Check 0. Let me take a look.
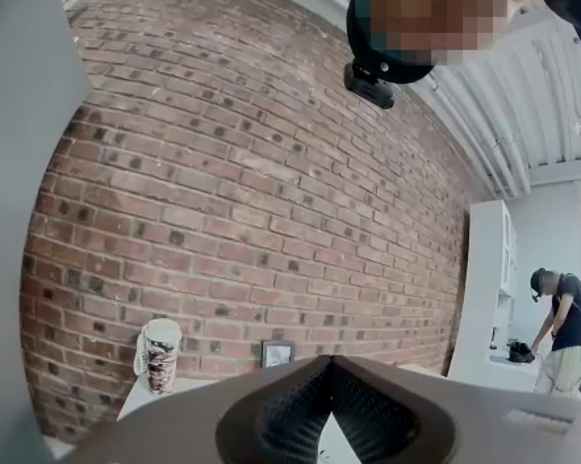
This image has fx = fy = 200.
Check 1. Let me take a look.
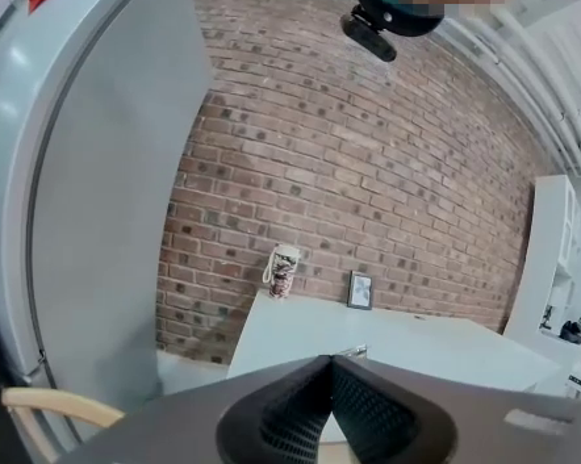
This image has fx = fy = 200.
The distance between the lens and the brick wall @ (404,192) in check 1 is 78.2 cm.
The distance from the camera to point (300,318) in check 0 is 62.0 cm.
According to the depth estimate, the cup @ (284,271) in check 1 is 63.7 cm from the camera.
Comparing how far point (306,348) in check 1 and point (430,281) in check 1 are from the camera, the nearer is point (306,348) in check 1.
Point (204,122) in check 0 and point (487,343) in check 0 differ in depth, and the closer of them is point (204,122) in check 0.
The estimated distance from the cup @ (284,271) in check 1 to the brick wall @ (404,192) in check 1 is 61.3 cm.
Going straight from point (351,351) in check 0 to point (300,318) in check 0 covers 28.8 cm.
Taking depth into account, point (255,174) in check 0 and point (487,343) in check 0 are 156.8 cm apart.
